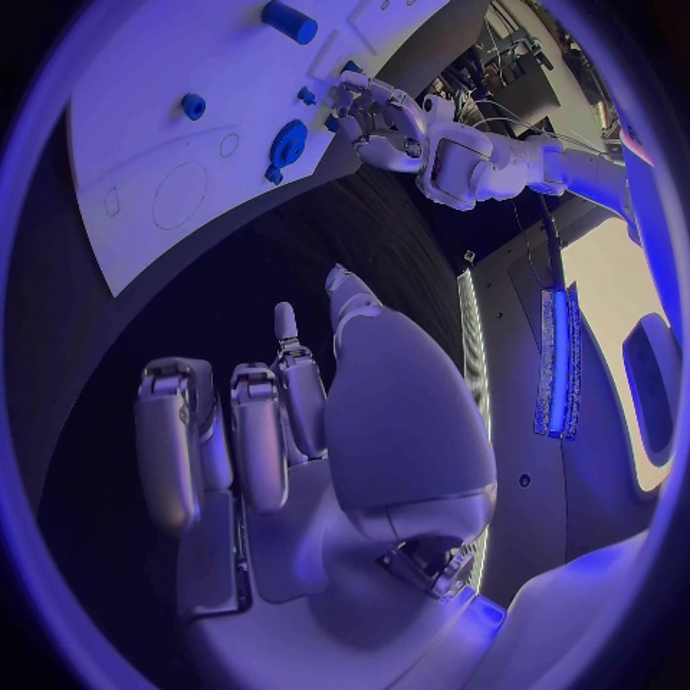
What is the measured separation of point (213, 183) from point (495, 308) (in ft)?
7.814

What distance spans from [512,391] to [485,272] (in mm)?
1631

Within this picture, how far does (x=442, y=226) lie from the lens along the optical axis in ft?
7.682

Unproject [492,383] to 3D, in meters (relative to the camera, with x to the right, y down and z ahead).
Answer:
(1.256, 0.255, 1.296)

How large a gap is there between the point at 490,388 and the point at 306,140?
1735mm

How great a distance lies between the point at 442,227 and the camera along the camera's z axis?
2350 mm

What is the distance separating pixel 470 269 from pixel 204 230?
3207mm

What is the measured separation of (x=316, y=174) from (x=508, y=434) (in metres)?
1.583

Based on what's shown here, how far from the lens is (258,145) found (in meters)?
0.170

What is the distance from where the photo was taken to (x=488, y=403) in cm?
123.2

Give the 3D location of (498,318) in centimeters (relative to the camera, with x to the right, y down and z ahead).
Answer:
(161.5, -21.3, 158.6)

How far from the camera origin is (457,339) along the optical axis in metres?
1.693

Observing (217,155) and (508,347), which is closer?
(217,155)

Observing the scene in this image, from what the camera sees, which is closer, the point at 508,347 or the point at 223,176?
the point at 223,176

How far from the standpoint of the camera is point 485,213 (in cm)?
203.6

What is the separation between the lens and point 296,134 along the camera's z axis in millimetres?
193

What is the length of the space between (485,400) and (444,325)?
0.612 m

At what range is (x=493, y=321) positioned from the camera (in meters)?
1.617

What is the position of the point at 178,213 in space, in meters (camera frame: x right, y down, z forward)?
(-0.163, -0.107, 0.139)

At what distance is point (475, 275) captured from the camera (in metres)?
2.289
